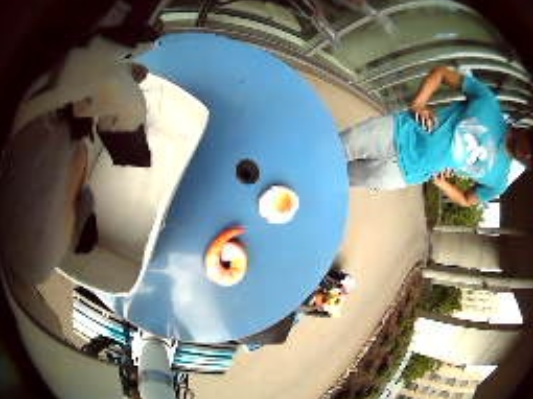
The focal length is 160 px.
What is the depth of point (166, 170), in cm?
30.4
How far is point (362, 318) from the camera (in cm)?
251.7
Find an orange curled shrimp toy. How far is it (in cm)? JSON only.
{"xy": [226, 253], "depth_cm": 37.0}
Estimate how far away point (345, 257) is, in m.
1.967
